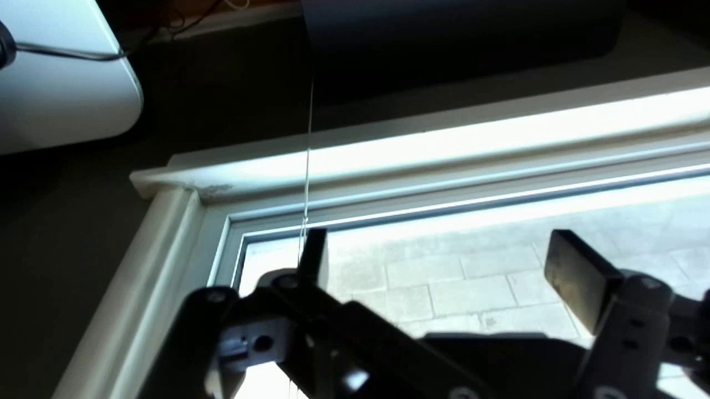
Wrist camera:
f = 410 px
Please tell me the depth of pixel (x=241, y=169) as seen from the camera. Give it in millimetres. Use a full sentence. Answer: Seen from the camera, pixel (x=241, y=169) lies at a depth of 537 mm.
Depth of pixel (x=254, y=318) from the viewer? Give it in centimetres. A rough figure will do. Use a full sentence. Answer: Pixel (x=254, y=318) lies at roughly 11 cm from the camera.
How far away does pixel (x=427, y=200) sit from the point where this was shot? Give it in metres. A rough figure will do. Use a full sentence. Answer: The estimated depth of pixel (x=427, y=200) from the camera is 0.52 m.
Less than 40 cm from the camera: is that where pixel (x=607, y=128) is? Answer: no
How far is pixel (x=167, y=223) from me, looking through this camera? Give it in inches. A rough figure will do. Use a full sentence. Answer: In this image, the depth of pixel (x=167, y=223) is roughly 20 in.
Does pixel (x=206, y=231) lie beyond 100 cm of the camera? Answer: no
